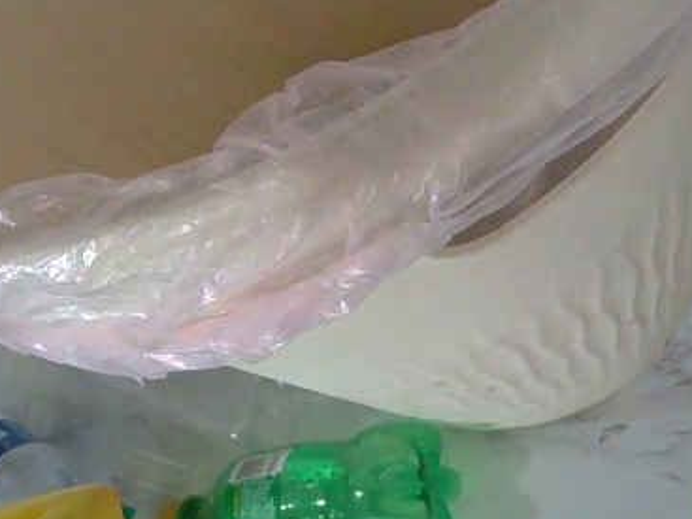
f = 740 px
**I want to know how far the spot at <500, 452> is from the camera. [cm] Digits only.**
37

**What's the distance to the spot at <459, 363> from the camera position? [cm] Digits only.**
21

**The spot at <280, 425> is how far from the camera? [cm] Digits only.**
42

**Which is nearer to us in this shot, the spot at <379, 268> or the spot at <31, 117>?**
spot at <379, 268>

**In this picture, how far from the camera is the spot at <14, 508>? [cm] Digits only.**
9

